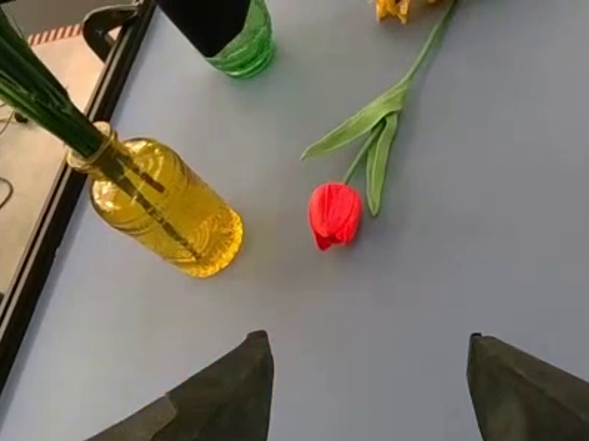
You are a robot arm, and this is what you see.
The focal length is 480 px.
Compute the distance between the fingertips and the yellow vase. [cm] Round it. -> 23
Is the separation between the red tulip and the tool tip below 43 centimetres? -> yes
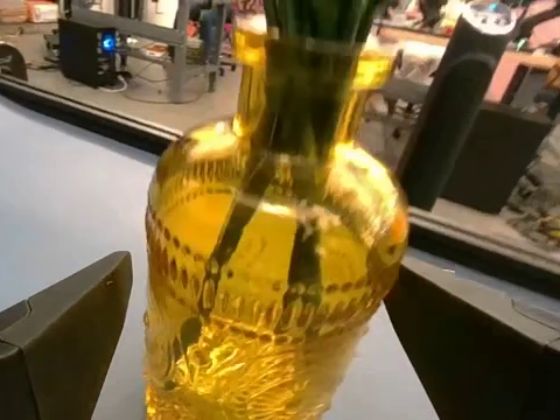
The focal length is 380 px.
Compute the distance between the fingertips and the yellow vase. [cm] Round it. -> 4
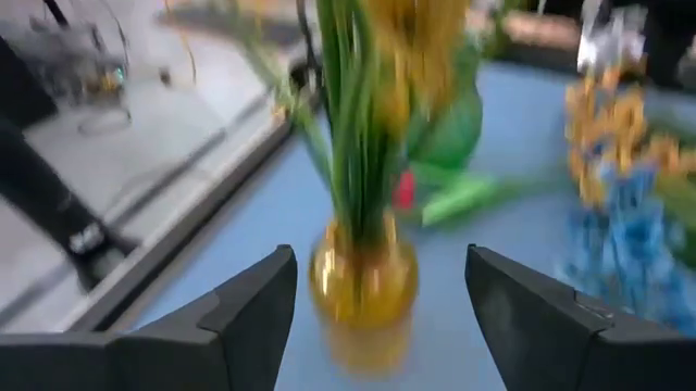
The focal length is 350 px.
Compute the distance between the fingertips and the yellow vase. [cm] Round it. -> 7
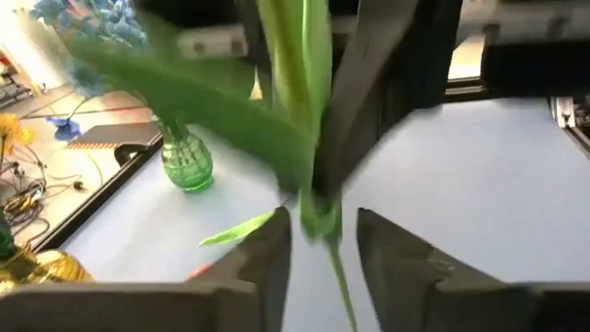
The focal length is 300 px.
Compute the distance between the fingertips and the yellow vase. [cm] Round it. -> 29
